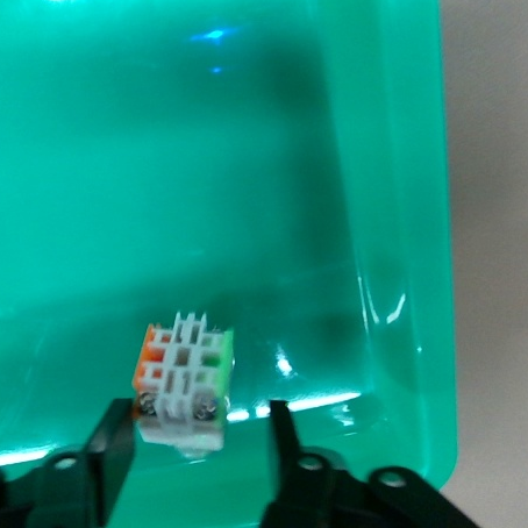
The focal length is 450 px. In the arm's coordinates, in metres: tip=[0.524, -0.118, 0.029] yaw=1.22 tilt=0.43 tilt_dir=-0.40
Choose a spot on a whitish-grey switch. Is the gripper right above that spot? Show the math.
Whitish-grey switch: pixel (186, 371)
Going straight down, the gripper lands at: (199, 424)
Gap right in the picture ≈ -0.004 m
Gap up in the picture ≈ 0.023 m
Picture right, in the arm's axes = (cos(yaw), sin(yaw)) = (cos(1.22), sin(1.22)) = (0.344, 0.939)
Picture up, in the arm's axes = (-sin(yaw), cos(yaw)) = (-0.939, 0.344)
Move = gap right * picture right + gap up * picture up = -0.004 * (0.344, 0.939) + 0.023 * (-0.939, 0.344) = (-0.023, 0.004) m
Goal = tip + move = (0.524, -0.118) + (-0.023, 0.004) = (0.501, -0.114) m
Length of the move = sqrt((-0.023)^2 + 0.004^2) = 0.023 m
Lined up (within 0.02 m)? 0.023 >= 0.02, so no
